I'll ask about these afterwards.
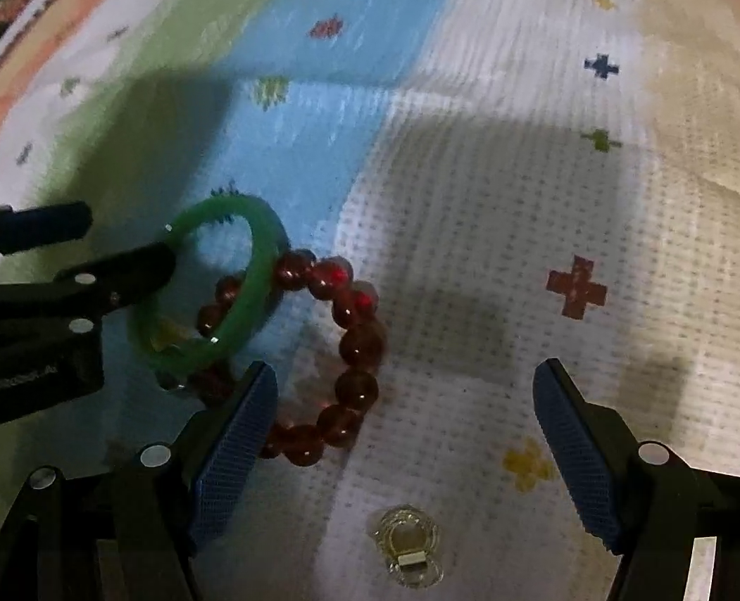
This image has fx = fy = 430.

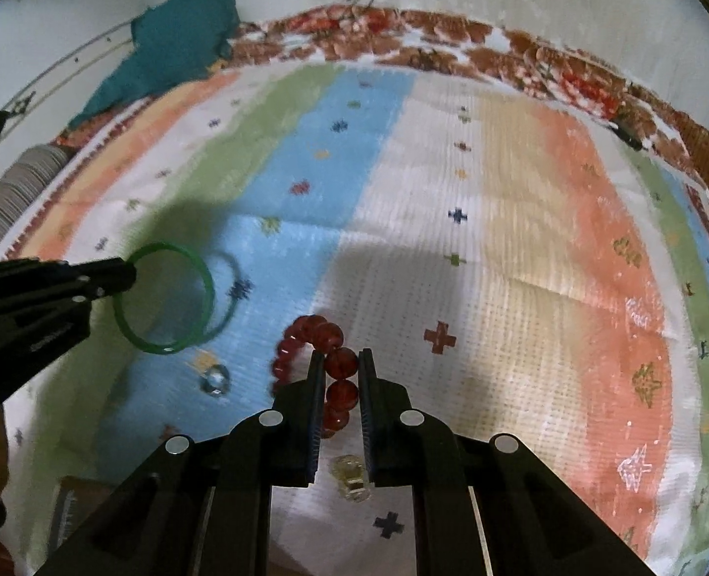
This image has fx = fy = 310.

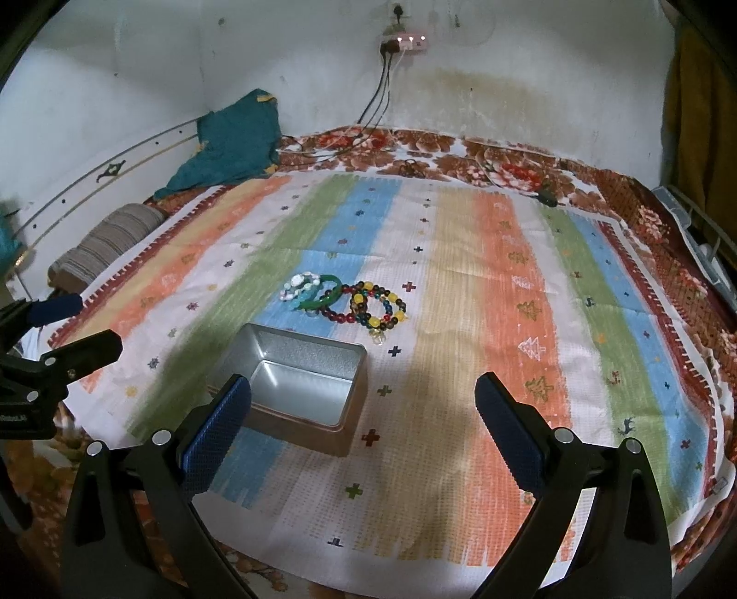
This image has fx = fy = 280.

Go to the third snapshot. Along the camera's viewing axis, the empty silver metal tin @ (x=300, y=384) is 30.8 centimeters out.
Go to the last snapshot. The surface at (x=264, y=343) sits 31.0 centimeters from the camera.
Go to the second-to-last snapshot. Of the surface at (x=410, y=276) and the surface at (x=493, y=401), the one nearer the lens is the surface at (x=493, y=401).
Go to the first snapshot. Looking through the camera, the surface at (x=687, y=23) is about 15.4 centimeters away.
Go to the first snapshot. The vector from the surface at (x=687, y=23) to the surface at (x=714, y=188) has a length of 12.2 centimeters.
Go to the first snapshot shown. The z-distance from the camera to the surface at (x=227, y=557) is 12.8 centimeters.
